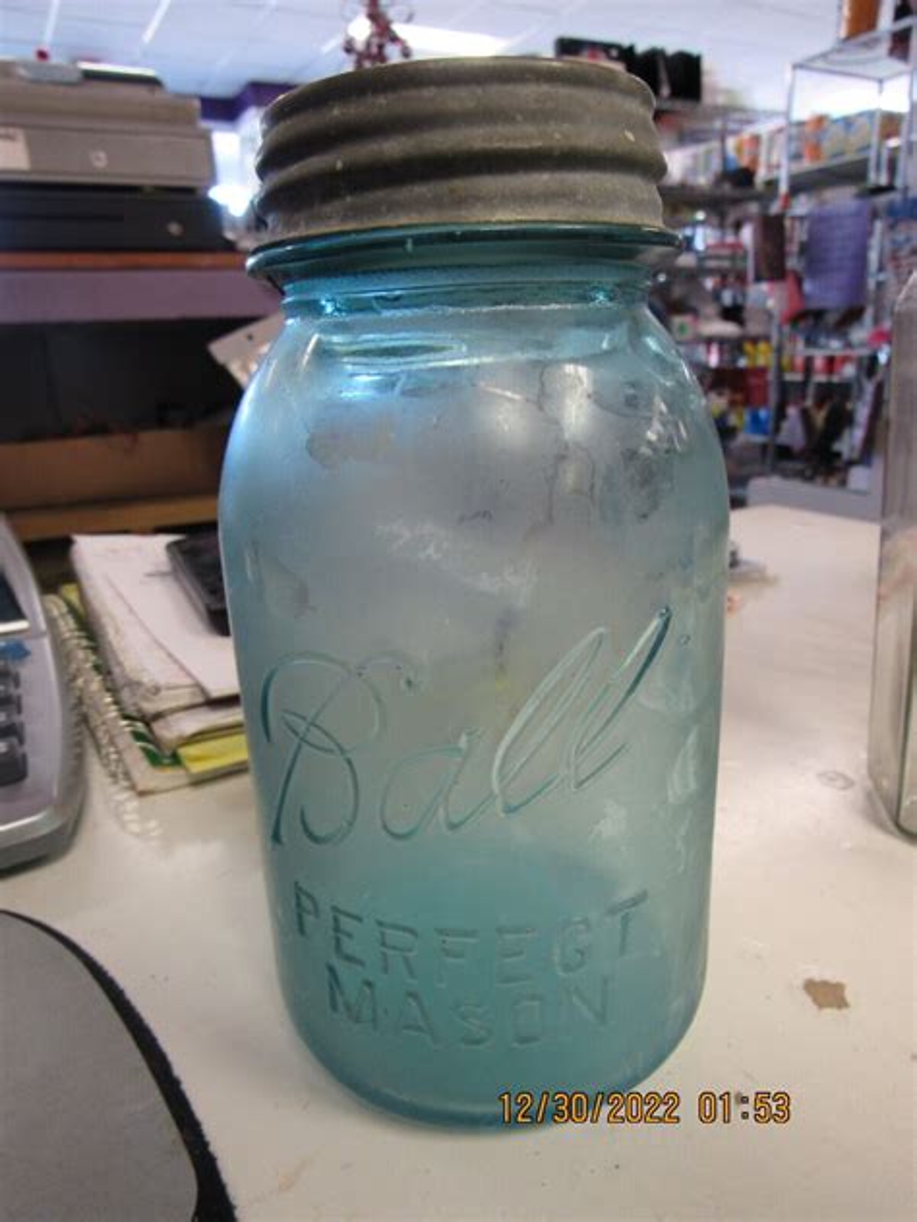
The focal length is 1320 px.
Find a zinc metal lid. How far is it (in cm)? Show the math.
Pixel: (459, 149)
Edge pixels: (258, 157), (656, 138)
Span in the image = √((656 - 258)² + (157 - 138)²) = 398 px
Real span ≈ 7.2 cm
Distance = focal length × real span / span in the image = 1320 × 7.2 / 398 = 23.9 cm
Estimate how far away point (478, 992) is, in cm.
26.8
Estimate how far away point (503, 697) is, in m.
0.264
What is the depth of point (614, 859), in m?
0.274
